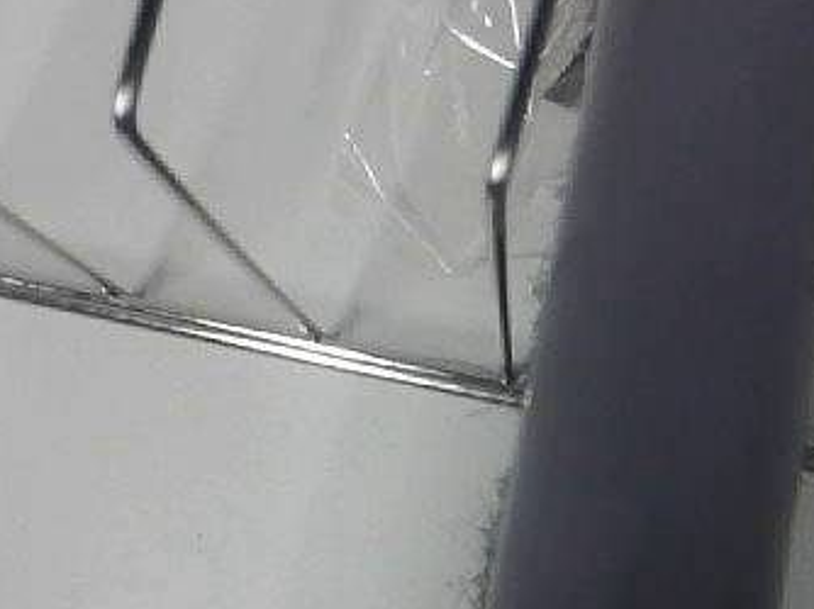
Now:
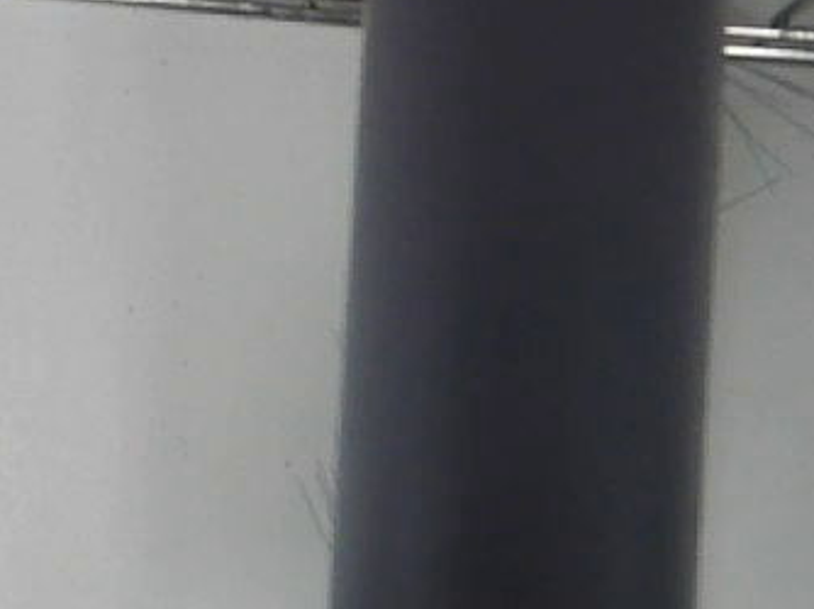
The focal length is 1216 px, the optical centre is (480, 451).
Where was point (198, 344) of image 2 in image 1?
out of view
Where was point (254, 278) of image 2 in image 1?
out of view
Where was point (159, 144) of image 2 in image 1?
[356, 492]
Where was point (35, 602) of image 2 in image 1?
out of view
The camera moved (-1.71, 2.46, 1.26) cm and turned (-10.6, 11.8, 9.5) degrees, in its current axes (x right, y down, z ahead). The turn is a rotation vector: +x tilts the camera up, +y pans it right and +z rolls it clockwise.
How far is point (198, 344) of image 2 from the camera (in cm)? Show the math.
Same point in image 1: out of view, so can't triangulate
Estimated depth ≈ 20.3 cm
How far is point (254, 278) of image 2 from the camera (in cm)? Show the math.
Same point in image 1: out of view, so can't triangulate
Estimated depth ≈ 20.2 cm
